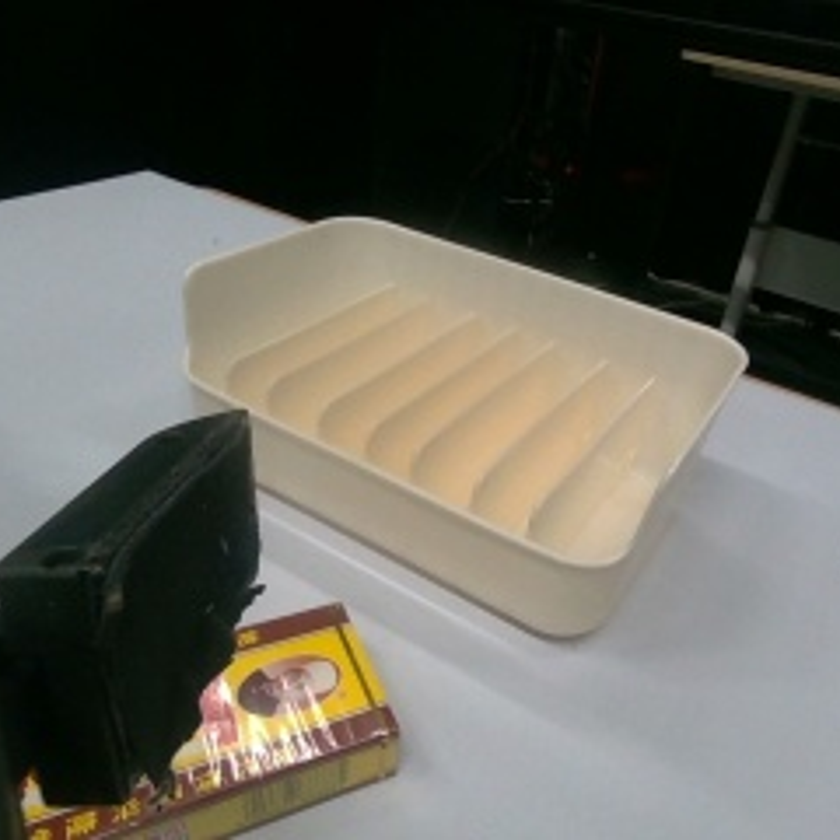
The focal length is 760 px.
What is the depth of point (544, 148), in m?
2.106
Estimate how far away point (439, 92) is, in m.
1.601
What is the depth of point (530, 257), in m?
2.136
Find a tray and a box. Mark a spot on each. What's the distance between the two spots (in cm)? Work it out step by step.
Tray: at (442, 509), depth ≈ 28.9 cm
Box: at (274, 712), depth ≈ 23.6 cm
Difference across the image ≈ 7.6 cm
Depth difference = 28.9 - 23.6 = 5.3 cm
Total distance = √(difference across the image² + depth difference²) = √(7.6² + 5.3²) = 9.3 cm
